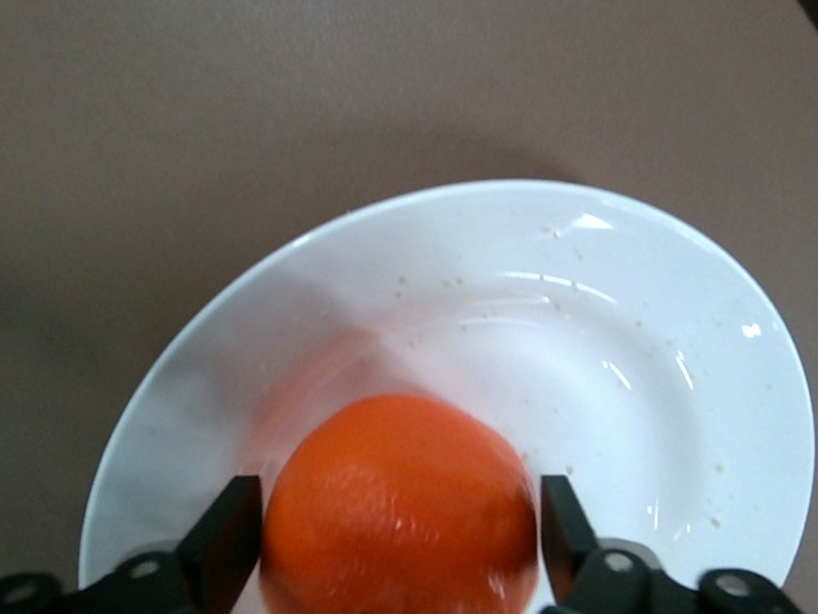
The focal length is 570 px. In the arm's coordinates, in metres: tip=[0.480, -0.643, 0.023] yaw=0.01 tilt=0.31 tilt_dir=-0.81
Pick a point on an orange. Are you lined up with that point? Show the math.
Orange: pixel (400, 524)
Spot straight below the gripper: (388, 444)
Offset right in the picture ~ -0.005 m (as if seen from straight overhead; perspective puts the point's pixel right of the landing spot)
Offset up in the picture ~ 0.022 m (as if seen from straight overhead; perspective puts the point's pixel below the landing spot)
Picture right, in the arm's axes = (cos(yaw), sin(yaw)) = (cos(0.01), sin(0.01)) = (1.000, 0.010)
Picture up, in the arm's axes = (-sin(yaw), cos(yaw)) = (-0.010, 1.000)
Move = offset right * picture right + offset up * picture up = -0.005 * (1.000, 0.010) + 0.022 * (-0.010, 1.000) = (-0.005, 0.022) m
Goal = tip + move = (0.480, -0.643) + (-0.005, 0.022) = (0.475, -0.621) m
Distance to move = sqrt((-0.005)**2 + 0.022**2) = 0.023 m
Lined up (within 0.02 m)? 0.023 >= 0.02, so no
